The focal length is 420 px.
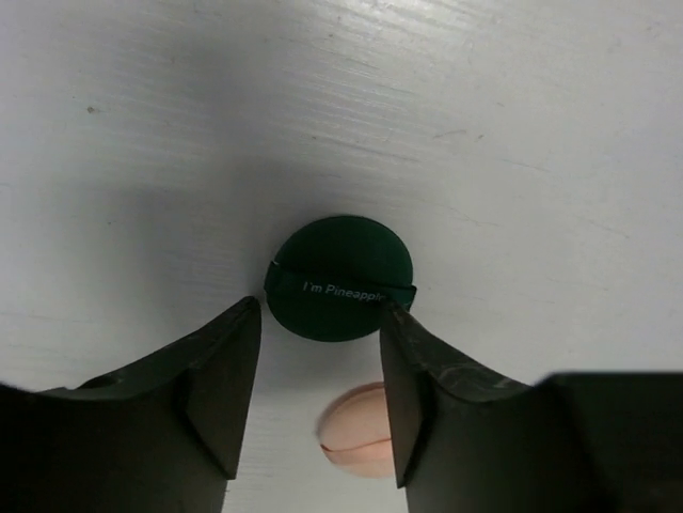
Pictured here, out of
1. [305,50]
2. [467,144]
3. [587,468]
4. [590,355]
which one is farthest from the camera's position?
[590,355]

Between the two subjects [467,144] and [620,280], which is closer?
[467,144]

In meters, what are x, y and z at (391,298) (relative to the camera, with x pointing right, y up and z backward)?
(0.020, -0.013, -0.148)

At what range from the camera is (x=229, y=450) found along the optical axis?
0.108m

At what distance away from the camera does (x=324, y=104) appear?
0.119m

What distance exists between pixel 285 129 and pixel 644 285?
0.534 ft

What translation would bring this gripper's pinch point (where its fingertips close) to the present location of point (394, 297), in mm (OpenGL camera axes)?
(27, 4, 1)

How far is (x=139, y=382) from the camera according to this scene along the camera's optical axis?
0.244ft

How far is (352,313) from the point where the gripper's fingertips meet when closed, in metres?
0.012

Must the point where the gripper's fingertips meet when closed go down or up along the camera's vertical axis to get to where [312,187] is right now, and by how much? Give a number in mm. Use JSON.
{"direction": "up", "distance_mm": 40}

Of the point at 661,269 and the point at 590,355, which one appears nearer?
the point at 661,269

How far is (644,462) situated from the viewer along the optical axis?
1.14 inches

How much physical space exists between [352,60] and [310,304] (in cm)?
7.7

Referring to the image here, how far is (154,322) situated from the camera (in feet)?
0.490

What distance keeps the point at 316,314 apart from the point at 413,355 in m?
0.062

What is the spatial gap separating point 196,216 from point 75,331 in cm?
6.4

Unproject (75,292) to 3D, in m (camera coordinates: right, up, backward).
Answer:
(-0.086, -0.011, -0.139)

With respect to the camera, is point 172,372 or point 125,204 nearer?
point 172,372

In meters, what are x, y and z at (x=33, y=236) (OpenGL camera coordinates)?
(-0.092, 0.007, -0.127)

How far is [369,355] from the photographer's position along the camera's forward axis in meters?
0.173

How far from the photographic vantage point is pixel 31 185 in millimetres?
119

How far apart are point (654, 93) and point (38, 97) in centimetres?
18.0

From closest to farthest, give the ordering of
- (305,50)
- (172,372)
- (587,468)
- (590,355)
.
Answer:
(587,468)
(172,372)
(305,50)
(590,355)

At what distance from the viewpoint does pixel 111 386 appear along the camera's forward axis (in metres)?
0.071

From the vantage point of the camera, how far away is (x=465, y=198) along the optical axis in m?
0.141

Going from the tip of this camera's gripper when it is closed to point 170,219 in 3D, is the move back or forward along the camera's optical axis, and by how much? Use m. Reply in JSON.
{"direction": "back", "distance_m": 0.019}
